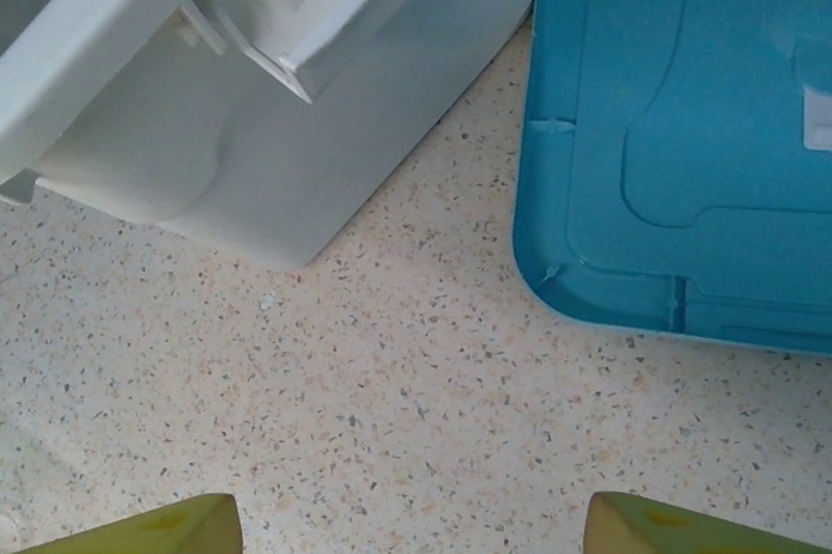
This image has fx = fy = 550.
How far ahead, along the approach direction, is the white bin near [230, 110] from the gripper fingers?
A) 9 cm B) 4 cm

A) 9 cm

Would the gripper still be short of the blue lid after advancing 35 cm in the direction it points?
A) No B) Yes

A) No

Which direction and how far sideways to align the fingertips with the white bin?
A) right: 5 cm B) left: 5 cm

B) left: 5 cm

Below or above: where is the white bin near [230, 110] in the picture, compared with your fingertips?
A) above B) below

A) above

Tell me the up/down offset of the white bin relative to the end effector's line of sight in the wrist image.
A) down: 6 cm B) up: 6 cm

B) up: 6 cm

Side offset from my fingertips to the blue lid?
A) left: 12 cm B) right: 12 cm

B) right: 12 cm

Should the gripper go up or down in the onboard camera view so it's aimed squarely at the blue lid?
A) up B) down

A) up

